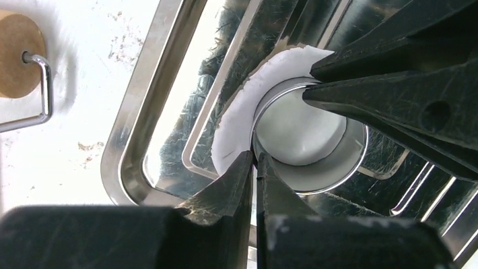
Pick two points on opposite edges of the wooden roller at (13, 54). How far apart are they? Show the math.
True span ≈ 3.8 cm
Endpoints: (13, 12), (13, 97)
Span in the image = 97 − 12 = 85 px
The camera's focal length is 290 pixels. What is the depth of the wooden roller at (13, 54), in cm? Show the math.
Distance from the camera = focal length × true span / span in the image = 290 × 3.8 / 85 = 13.0 cm
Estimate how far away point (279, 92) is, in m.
0.153
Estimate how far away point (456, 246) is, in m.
0.223
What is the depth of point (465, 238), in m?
0.221
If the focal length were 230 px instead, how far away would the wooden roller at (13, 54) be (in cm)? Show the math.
Distance from the camera = focal length × true span / span in the image = 230 × 3.8 / 85 = 10.3 cm
